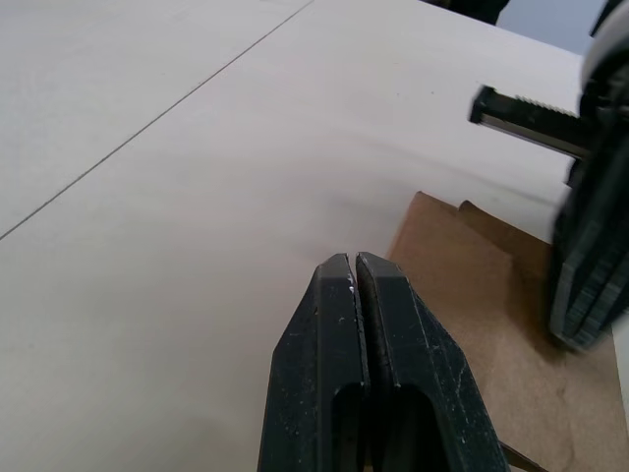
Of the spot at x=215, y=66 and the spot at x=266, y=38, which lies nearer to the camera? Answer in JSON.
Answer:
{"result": "spot at x=215, y=66"}
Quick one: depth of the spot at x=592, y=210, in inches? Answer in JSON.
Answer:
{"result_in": 3.7}
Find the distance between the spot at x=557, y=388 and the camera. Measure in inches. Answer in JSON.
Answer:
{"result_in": 3.8}
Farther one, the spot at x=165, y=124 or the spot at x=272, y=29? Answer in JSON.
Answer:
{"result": "spot at x=272, y=29"}
